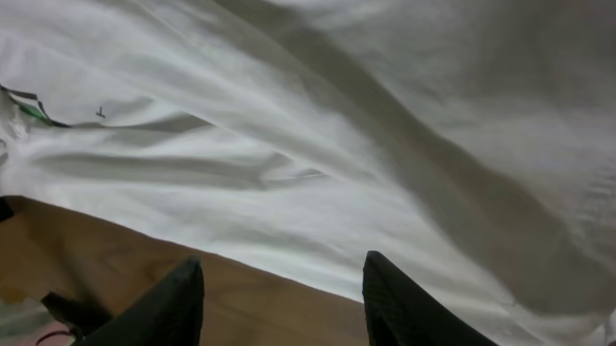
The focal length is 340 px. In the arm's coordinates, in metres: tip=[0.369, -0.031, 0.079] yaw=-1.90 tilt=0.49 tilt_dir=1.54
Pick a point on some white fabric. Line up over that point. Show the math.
White fabric: pixel (354, 109)
Where the gripper would land: (368, 135)
Error right in the picture ≈ -0.007 m
Error up in the picture ≈ 0.012 m
Picture right, in the arm's axes = (cos(yaw), sin(yaw)) = (cos(-1.90), sin(-1.90)) = (-0.323, -0.946)
Picture up, in the arm's axes = (-sin(yaw), cos(yaw)) = (0.946, -0.323)
Move = error right × picture right + error up × picture up = -0.007 × (-0.323, -0.946) + 0.012 × (0.946, -0.323) = (0.014, 0.003) m
New position = tip + move = (0.369, -0.031) + (0.014, 0.003) = (0.383, -0.028) m
Distance to move = √(0.014² + 0.003²) = 0.014 m
Already lined up (within 0.02 m)? 0.014 < 0.02, so yes
